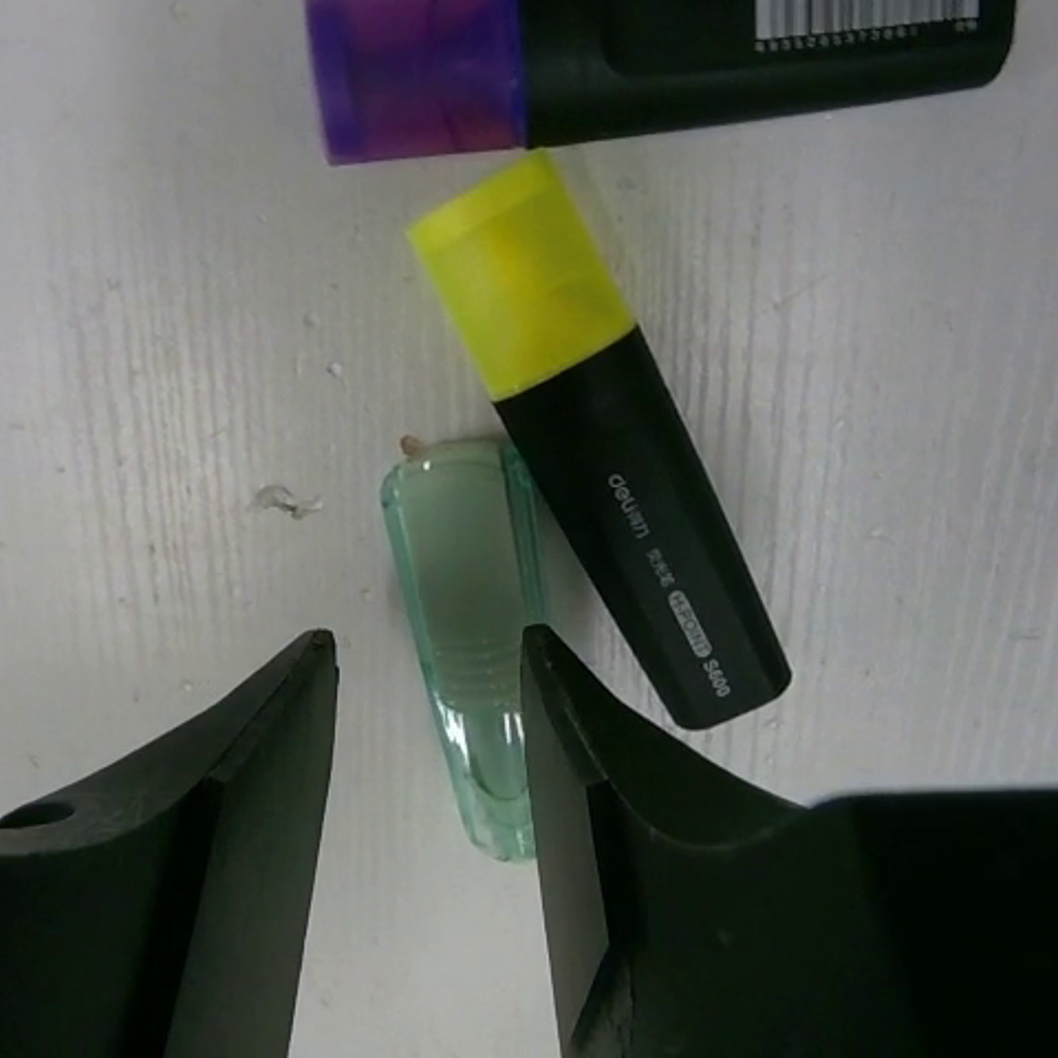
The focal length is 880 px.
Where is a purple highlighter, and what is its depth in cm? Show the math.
Location: (631, 67)
Endpoints: (316, 82), (988, 82)
Span in the image = 988 − 316 = 672 px
Actual span ≈ 10.2 cm
Distance from the camera = focal length × actual span ÷ span in the image = 880 × 10.2 ÷ 672 = 13.4 cm
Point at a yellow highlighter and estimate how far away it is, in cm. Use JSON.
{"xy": [631, 530], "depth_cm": 14.9}
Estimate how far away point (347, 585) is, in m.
0.170
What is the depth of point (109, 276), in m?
0.156
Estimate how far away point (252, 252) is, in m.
0.153
